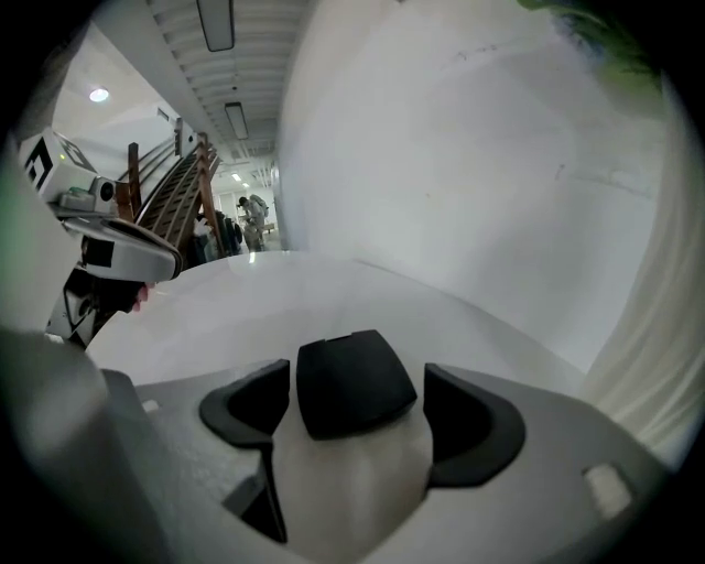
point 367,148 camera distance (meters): 0.30
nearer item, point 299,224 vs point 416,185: point 416,185
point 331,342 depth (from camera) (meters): 0.12
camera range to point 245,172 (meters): 3.20
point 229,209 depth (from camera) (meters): 3.33
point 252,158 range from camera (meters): 2.95
